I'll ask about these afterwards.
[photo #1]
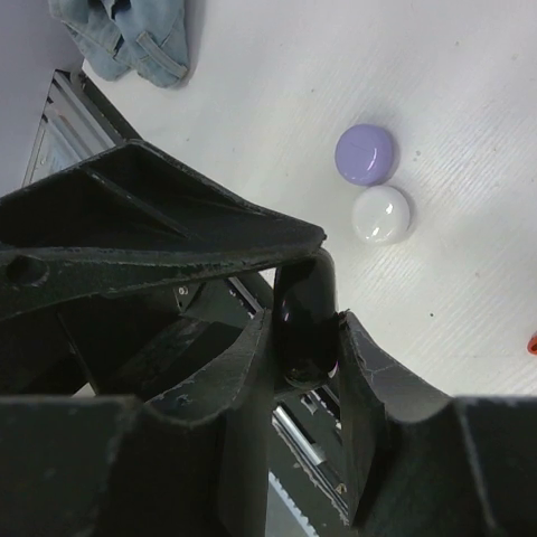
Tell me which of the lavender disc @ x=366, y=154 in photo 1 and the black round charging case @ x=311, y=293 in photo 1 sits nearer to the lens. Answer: I'd say the black round charging case.
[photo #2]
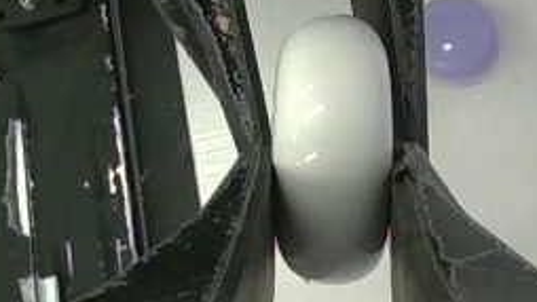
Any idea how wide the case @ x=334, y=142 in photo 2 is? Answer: My estimate is 1.9 cm.
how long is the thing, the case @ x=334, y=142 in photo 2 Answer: 4.4 cm, roughly.
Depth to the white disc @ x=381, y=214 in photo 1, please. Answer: Somewhere near 34.6 cm.
